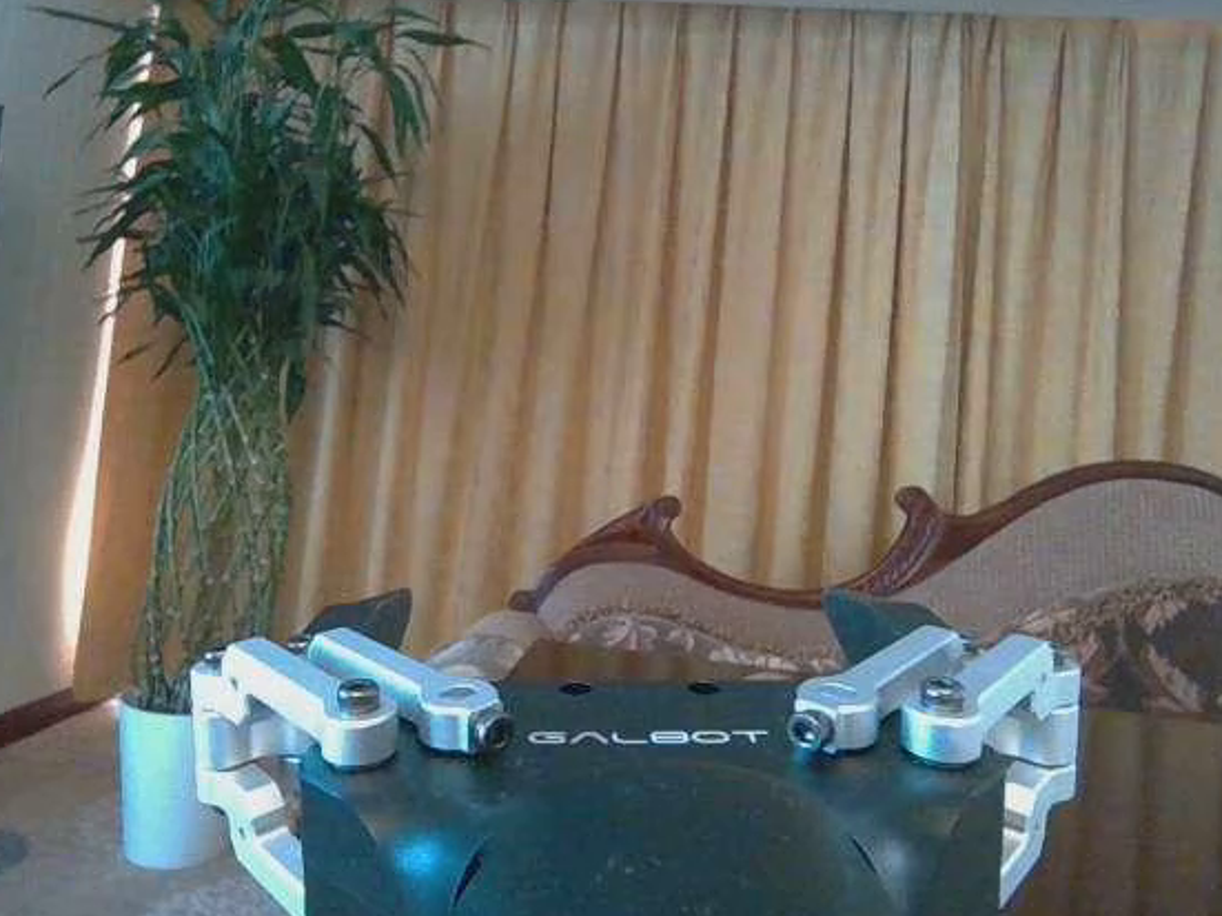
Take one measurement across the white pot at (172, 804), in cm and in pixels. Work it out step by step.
Physical size: about 34.2 cm
Endpoints: (170, 715), (175, 868)
Size in the image = sqrt((175 - 170)^2 + (868 - 715)^2) = 153 px
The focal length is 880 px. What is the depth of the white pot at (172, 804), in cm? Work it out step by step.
Depth = focal length * physical size / size in the image = 880 * 34.2 / 153 = 196.7 cm
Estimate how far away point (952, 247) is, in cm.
245.9
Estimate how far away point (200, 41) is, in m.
2.465
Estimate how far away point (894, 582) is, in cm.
196.0
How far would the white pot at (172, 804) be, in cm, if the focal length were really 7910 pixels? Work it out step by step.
Depth = focal length * physical size / size in the image = 7910 * 34.2 / 153 = 1768.1 cm
